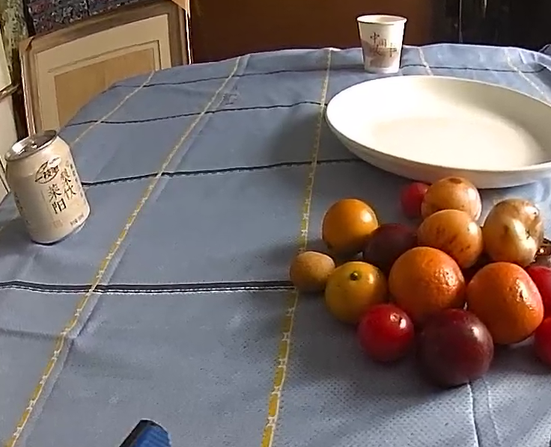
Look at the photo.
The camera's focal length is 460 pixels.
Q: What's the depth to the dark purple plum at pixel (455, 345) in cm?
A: About 20.2 centimeters.
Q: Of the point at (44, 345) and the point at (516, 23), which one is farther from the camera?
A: The point at (516, 23).
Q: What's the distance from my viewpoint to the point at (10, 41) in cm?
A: About 142.6 centimeters.
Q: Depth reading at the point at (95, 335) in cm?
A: About 28.6 centimeters.
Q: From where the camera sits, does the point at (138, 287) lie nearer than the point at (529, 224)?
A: No.
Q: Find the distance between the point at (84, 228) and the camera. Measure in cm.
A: About 40.3 centimeters.
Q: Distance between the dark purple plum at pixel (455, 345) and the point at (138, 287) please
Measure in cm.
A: About 22.2 centimeters.
